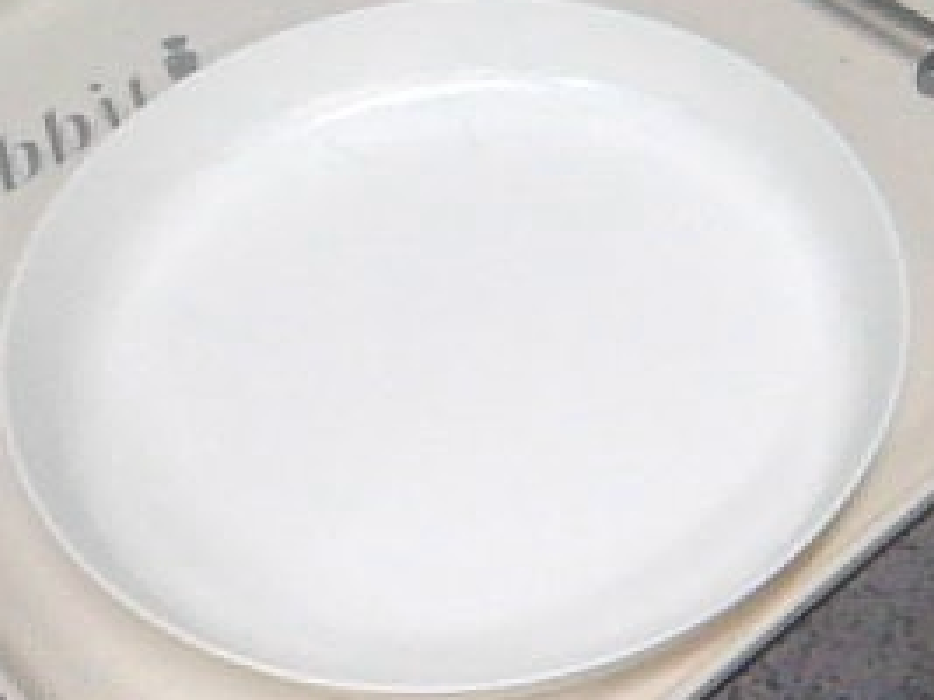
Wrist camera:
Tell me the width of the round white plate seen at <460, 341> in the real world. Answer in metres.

0.182 m

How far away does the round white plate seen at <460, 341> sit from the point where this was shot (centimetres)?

36.6 cm

